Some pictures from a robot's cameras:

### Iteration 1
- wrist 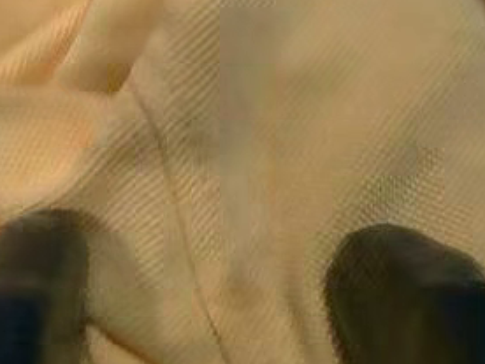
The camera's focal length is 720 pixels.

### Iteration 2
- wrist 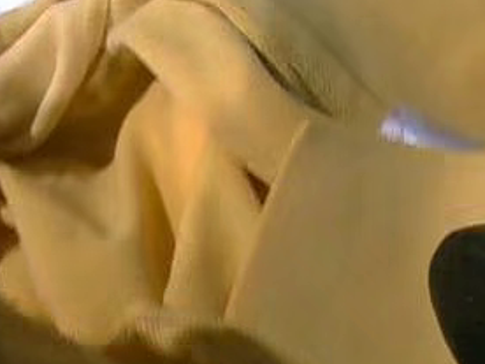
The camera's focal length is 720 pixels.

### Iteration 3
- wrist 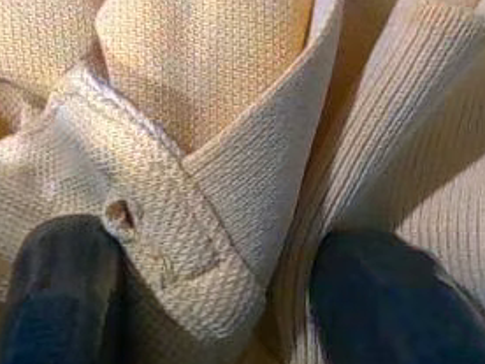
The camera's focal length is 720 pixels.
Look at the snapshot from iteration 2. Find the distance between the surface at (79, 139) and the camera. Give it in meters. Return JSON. {"result_m": 0.172}
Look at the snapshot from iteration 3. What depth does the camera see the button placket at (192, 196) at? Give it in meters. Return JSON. {"result_m": 0.082}
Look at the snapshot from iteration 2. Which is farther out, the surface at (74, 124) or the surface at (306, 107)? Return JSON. {"result": "surface at (74, 124)"}
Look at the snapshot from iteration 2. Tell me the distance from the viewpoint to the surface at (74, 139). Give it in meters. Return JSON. {"result_m": 0.172}
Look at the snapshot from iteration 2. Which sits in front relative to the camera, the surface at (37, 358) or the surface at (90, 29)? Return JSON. {"result": "surface at (37, 358)"}
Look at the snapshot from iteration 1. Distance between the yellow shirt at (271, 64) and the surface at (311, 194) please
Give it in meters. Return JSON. {"result_m": 0.022}
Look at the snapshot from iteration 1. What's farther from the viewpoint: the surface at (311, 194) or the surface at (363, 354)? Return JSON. {"result": "surface at (311, 194)"}
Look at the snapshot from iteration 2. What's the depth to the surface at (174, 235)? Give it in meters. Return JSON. {"result_m": 0.145}
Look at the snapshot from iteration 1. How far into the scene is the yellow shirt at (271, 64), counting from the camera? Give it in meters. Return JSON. {"result_m": 0.118}
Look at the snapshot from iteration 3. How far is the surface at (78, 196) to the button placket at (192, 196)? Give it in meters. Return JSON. {"result_m": 0.018}
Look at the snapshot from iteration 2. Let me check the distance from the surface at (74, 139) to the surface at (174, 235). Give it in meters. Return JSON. {"result_m": 0.044}
